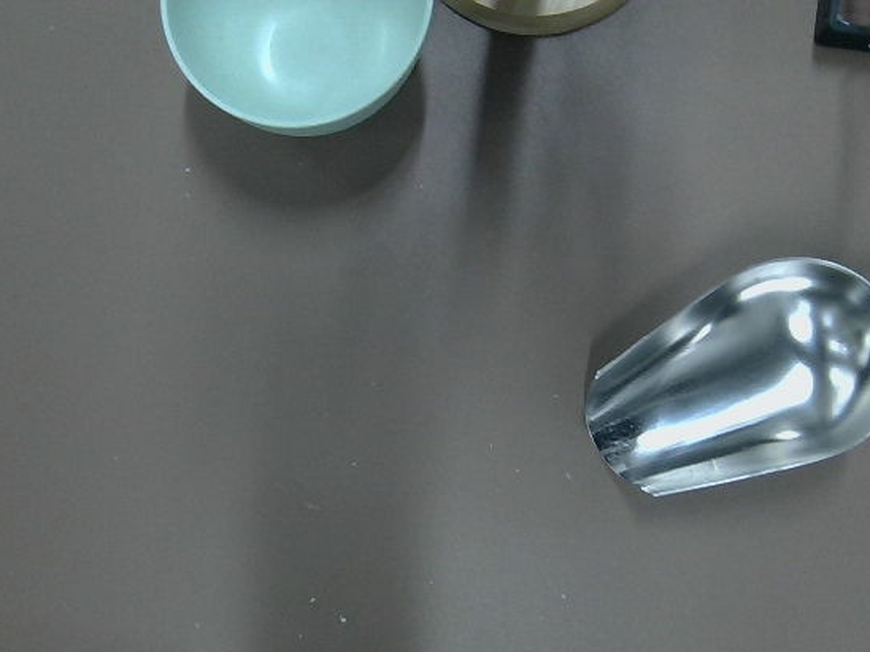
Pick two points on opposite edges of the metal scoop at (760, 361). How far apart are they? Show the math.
Actual size: about 10.0 cm
Edge pixels: (740, 272), (786, 470)
Apparent size = sqrt((786 - 740)^2 + (470 - 272)^2) = 203 px
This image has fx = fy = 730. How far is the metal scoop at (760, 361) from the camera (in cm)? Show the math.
Depth = focal length * actual size / apparent size = 730 * 10.0 / 203 = 36.0 cm
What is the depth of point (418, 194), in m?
0.40
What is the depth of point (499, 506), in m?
0.39
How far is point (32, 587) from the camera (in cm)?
40.2
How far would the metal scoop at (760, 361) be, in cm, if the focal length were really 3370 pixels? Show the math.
Depth = focal length * actual size / apparent size = 3370 * 10.0 / 203 = 166.0 cm
